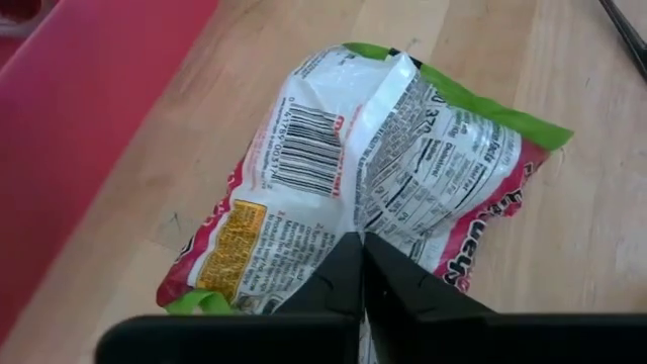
1. Pixel (164, 46) is how far from pixel (298, 90) (centimeters)? Round it. Reply in plain English.
Measured point to point, pixel (298, 90) and pixel (164, 46) are 9 centimetres apart.
2. how much further is pixel (164, 46) than pixel (298, 90) from the cam
Answer in centimeters. Round it. Reply in plain English.
From the camera, pixel (164, 46) is more distant than pixel (298, 90) by 4 centimetres.
3. How far away does pixel (256, 242) sit from the point where this was shot (centimeters)? Round it. Reply in plain English.
The distance from the camera to pixel (256, 242) is 10 centimetres.
4. In this image, is pixel (107, 120) over 7 centimetres away from the camera? Yes or no?
Yes.
